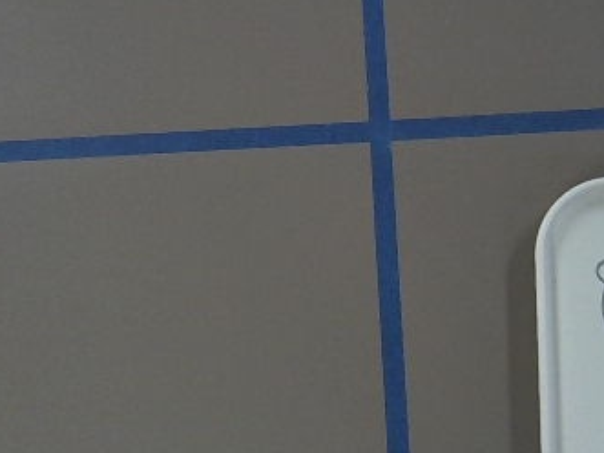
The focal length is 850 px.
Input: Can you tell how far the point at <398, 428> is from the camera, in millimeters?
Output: 379
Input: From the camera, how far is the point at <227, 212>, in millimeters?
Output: 395
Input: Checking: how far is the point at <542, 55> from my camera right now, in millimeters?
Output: 394
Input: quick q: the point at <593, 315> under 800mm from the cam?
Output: yes
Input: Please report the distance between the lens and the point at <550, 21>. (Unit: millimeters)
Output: 396
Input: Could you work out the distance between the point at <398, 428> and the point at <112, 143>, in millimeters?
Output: 186
